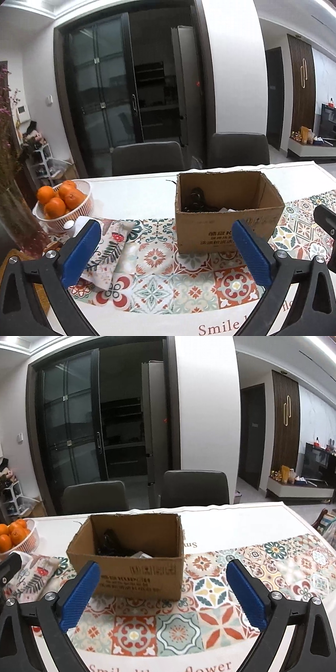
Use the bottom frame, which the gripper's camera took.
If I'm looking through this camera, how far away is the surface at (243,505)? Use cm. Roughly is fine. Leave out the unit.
73
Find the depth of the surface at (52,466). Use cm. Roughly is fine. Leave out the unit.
143
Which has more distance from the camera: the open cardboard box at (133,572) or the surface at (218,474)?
surface at (218,474)
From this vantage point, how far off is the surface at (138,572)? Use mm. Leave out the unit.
276
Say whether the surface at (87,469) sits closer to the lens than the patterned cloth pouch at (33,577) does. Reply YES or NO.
NO
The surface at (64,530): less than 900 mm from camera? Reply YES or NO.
YES
